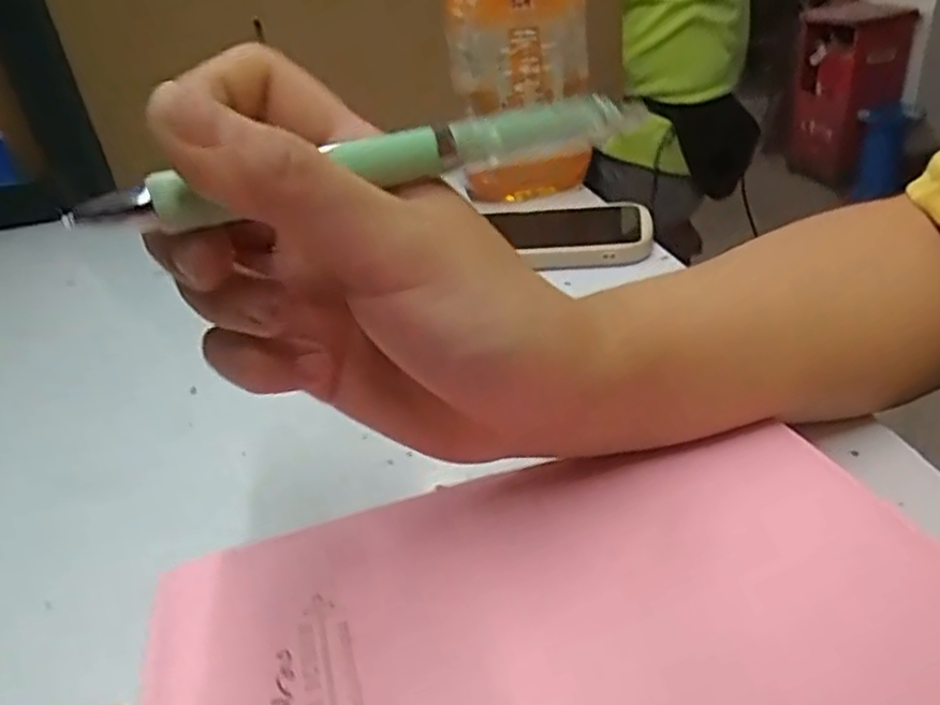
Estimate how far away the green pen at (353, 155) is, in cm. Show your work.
Edges: (74, 218), (647, 115)
Physical span across the line of sight ≈ 14.2 cm
Span in the image = √((647 − 74)² + (218 − 115)²) = 582 px
Focal length ≈ 720 px
Distance from the camera = focal length × physical span ÷ span in the image = 720 × 14.2 ÷ 582 = 17.6 cm
